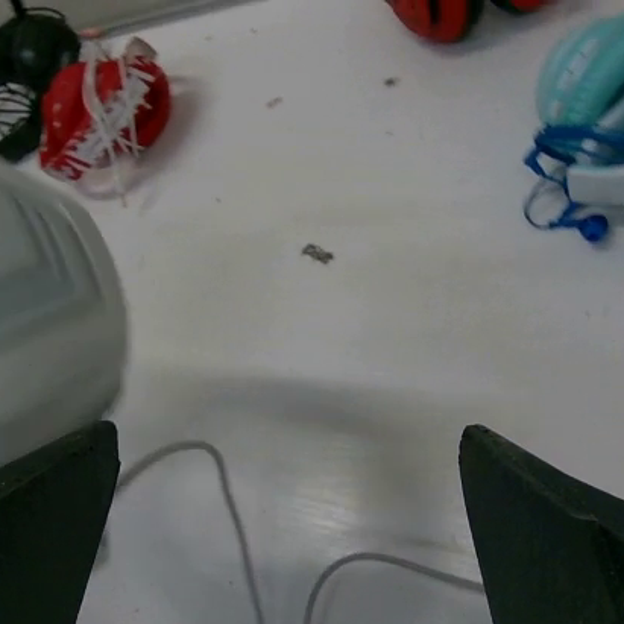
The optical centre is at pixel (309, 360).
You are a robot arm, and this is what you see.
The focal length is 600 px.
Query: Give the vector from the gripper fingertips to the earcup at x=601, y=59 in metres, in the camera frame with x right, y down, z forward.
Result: [0.170, -0.188, 0.182]
